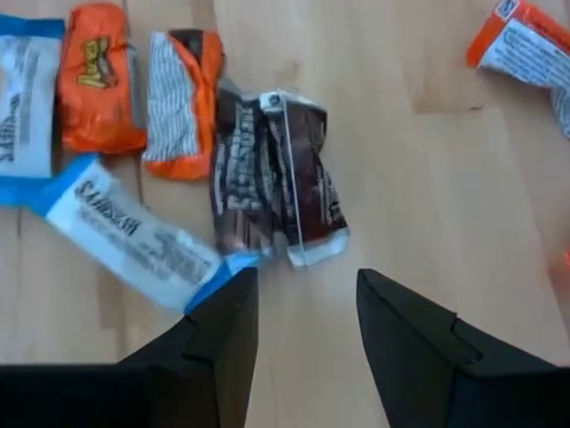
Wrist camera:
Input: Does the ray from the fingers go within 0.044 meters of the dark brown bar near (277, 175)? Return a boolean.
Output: true
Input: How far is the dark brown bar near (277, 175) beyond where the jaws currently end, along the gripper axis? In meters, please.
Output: 0.061 meters
